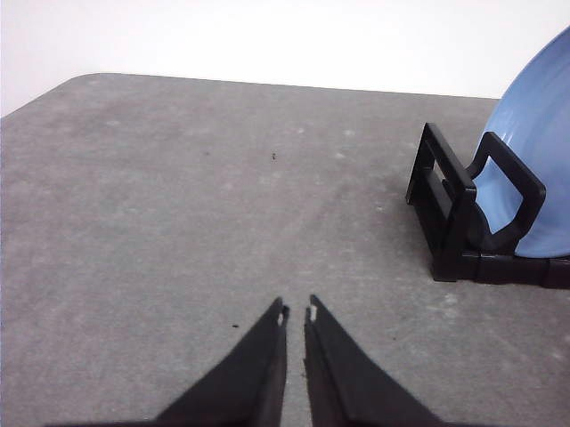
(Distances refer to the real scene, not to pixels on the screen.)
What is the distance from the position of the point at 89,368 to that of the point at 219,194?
19.9cm

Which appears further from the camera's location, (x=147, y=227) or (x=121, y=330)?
(x=147, y=227)

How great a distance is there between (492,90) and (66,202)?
66.8cm

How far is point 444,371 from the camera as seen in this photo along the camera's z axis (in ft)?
0.786

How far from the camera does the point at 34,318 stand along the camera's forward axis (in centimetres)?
25.5

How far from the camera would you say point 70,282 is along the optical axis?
283 millimetres

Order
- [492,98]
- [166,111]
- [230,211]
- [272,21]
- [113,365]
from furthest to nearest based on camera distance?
[492,98]
[272,21]
[166,111]
[230,211]
[113,365]

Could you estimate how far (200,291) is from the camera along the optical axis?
0.282 m

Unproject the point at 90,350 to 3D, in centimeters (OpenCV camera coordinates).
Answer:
(-12.0, 8.0, 23.8)

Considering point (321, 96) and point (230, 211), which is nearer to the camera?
point (230, 211)

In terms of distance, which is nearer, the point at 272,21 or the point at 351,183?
the point at 351,183

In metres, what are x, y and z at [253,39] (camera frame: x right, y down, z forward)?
(-0.071, -0.285, 0.666)

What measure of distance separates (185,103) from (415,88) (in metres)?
0.386

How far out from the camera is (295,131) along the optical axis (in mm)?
536

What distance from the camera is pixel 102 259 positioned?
1.000ft

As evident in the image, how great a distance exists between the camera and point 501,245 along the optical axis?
0.973 feet

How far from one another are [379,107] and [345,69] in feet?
0.337

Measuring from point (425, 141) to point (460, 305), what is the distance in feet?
0.495

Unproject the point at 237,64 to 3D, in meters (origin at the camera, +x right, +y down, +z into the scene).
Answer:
(-0.101, -0.253, 0.689)

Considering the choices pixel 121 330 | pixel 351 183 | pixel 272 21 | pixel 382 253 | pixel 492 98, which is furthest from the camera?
pixel 492 98

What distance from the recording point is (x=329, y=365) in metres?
0.086

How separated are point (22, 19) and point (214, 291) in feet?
2.157

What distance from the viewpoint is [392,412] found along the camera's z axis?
0.071 metres
